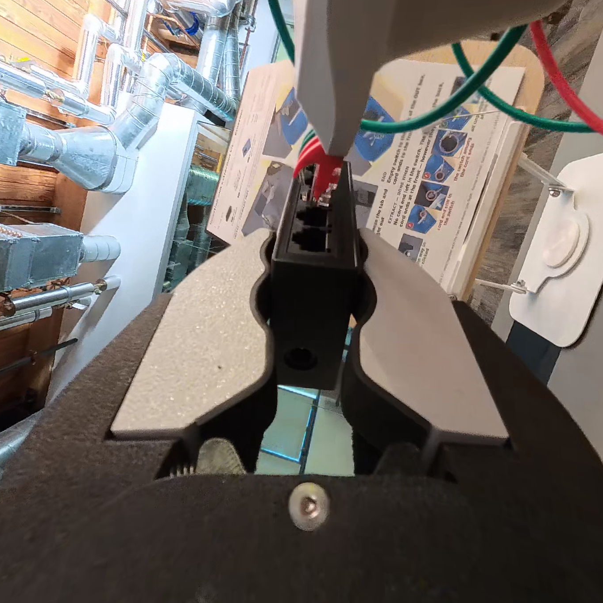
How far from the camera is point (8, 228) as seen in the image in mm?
2136

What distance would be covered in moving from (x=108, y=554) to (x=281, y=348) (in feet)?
0.226

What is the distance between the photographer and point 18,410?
11.053ft

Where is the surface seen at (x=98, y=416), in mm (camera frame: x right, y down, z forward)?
(-36, 20, 69)

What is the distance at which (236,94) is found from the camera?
3322mm

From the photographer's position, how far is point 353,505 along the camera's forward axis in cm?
5.3

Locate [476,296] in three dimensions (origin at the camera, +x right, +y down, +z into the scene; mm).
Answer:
(1263, -60, 2522)

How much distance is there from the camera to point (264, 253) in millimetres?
111

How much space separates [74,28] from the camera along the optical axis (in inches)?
100.08

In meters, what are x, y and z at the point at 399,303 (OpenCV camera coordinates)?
(0.025, 0.000, 0.091)

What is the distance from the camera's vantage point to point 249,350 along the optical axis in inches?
3.17

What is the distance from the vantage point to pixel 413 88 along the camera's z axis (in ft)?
1.210

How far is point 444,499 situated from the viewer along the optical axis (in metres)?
0.054
